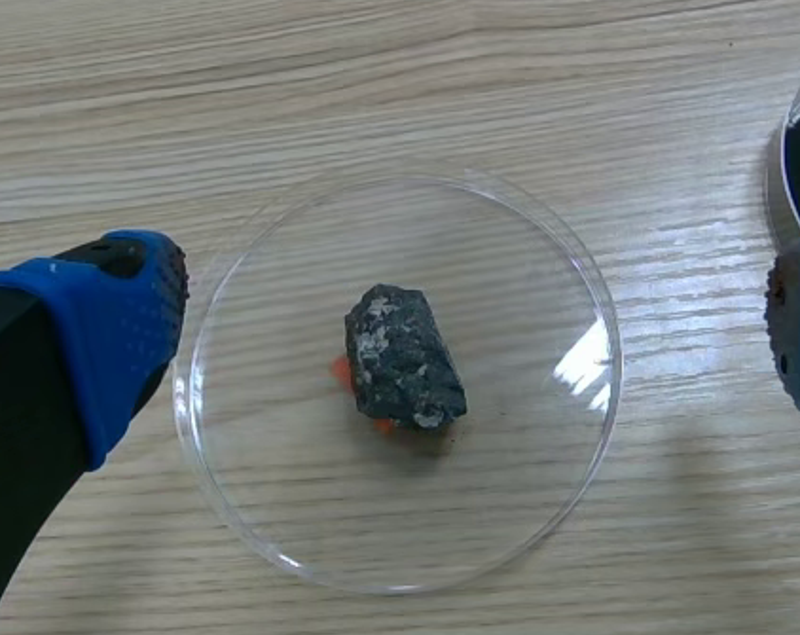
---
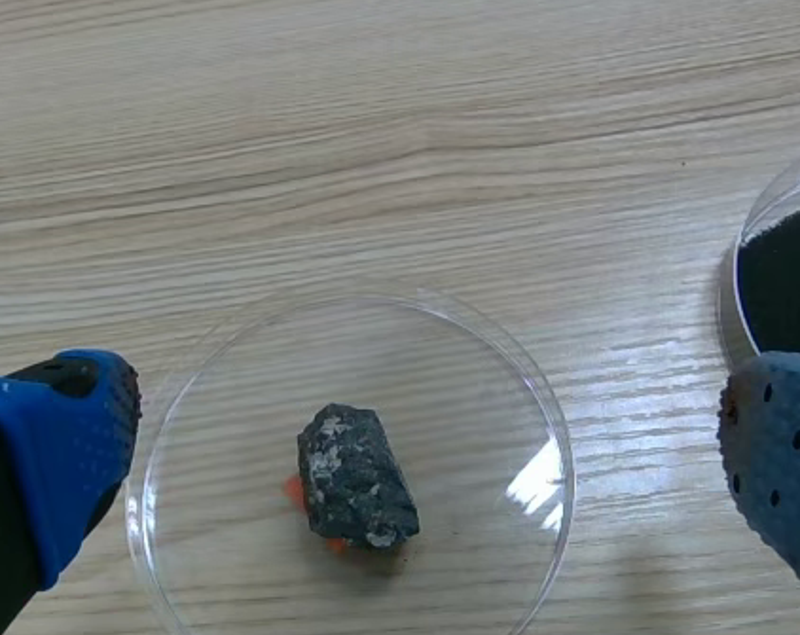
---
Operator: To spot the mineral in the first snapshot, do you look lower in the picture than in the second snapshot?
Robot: no
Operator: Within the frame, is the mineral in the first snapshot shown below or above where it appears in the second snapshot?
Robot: above
